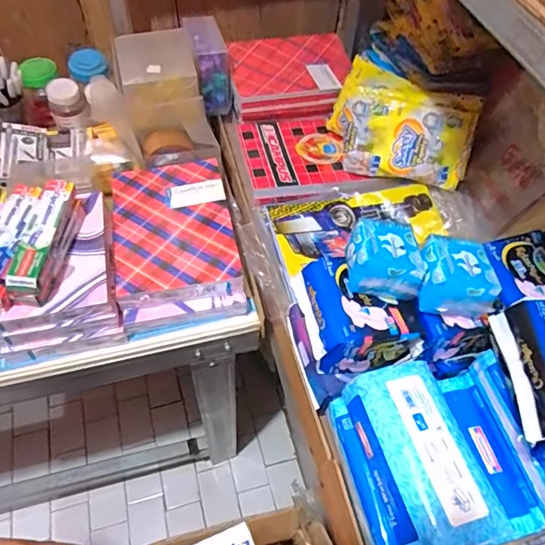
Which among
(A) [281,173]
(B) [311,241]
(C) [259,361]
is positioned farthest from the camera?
(C) [259,361]

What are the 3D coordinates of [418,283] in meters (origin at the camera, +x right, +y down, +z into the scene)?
(0.169, 0.012, 0.531)

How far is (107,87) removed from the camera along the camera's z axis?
2.661 feet

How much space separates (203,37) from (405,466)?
810 millimetres

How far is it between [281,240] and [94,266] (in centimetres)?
28.3

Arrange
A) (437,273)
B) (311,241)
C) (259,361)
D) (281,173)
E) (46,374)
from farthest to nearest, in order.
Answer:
(259,361) > (281,173) > (311,241) > (46,374) > (437,273)

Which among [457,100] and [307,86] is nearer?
[457,100]

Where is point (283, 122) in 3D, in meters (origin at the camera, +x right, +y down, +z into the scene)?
(0.022, -0.292, 0.896)

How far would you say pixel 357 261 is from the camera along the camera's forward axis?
1.750 feet

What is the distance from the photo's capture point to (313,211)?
30.97 inches

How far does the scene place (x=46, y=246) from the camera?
57.4 cm

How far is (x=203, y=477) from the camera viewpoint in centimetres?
130.0

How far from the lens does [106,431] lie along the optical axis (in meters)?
1.36

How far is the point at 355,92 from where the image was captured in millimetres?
797

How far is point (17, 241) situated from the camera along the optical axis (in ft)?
1.91

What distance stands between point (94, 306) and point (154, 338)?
107mm

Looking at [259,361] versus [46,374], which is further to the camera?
[259,361]

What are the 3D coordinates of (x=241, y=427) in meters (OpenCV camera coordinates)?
(-0.092, 0.460, 1.365)

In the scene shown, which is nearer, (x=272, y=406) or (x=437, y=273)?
(x=437, y=273)

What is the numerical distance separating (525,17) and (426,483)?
44.1 cm

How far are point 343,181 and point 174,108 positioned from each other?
31.7 centimetres

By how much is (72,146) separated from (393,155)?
1.878ft

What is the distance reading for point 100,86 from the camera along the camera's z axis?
0.81 meters
